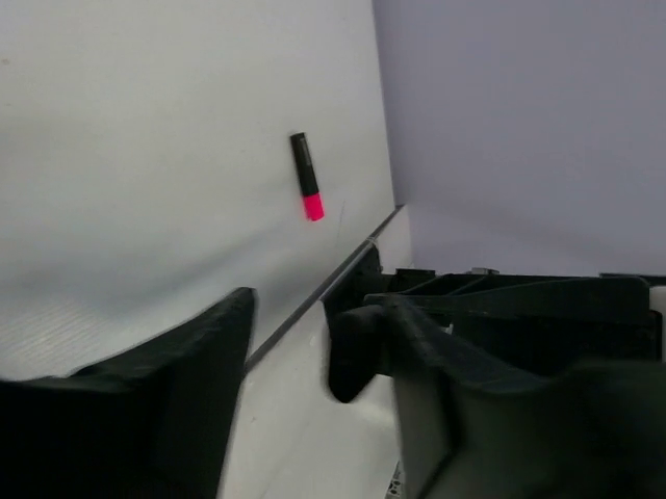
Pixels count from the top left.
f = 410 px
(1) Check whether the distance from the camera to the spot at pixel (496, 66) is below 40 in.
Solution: Yes.
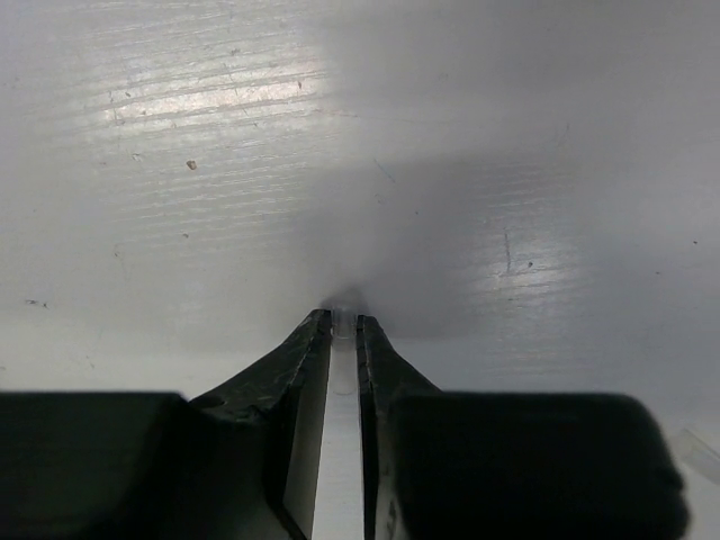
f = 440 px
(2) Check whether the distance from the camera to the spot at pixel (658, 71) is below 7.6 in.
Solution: Yes.
